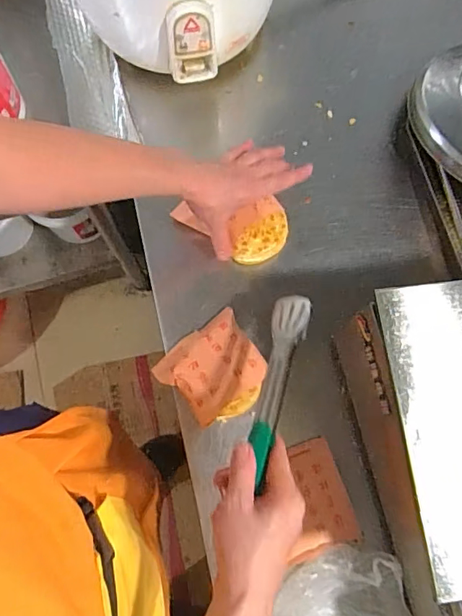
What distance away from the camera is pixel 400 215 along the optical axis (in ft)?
2.21

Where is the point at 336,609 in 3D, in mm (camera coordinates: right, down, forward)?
(127, 361, 555)

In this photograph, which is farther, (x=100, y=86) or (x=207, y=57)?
(x=100, y=86)

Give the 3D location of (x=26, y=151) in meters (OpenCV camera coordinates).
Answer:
(-0.169, -0.130, 0.384)

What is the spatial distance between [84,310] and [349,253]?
98.9cm

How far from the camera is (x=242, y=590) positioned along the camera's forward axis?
0.34m

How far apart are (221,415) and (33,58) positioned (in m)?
0.72

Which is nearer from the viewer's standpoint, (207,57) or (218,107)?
(207,57)

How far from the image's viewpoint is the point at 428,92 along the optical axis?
0.69 metres

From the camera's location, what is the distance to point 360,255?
2.171 feet

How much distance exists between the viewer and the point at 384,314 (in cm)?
43.5

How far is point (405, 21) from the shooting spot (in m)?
0.75

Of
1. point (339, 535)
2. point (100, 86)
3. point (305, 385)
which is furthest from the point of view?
point (100, 86)

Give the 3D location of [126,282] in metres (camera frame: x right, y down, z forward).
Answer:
(-0.328, -0.078, 1.449)

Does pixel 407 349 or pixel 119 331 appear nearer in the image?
pixel 407 349

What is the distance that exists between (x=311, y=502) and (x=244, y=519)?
0.23 metres

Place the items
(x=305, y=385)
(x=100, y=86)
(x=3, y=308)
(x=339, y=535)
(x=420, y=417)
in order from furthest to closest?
(x=3, y=308) → (x=100, y=86) → (x=305, y=385) → (x=339, y=535) → (x=420, y=417)

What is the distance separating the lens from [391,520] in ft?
1.82

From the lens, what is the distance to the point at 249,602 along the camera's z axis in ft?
1.09

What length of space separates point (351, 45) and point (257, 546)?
2.420 ft

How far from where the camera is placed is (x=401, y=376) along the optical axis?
42.3 cm

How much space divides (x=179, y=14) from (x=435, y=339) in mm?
487

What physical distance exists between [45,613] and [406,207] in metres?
0.64
